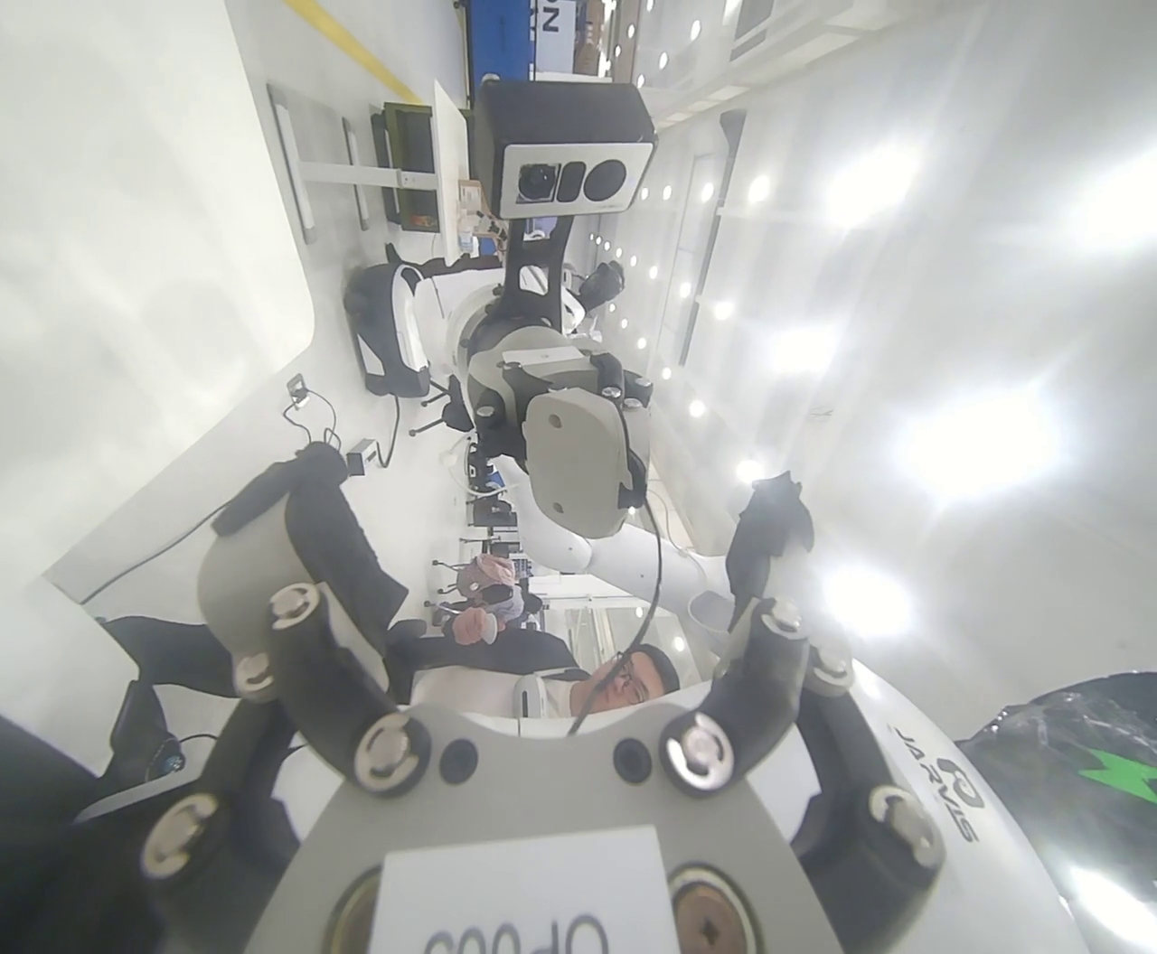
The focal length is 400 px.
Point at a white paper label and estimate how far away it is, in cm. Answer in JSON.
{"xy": [592, 893], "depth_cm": 4.6}
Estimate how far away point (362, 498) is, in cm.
224.6
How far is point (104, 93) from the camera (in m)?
0.254
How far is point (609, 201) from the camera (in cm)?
17.7
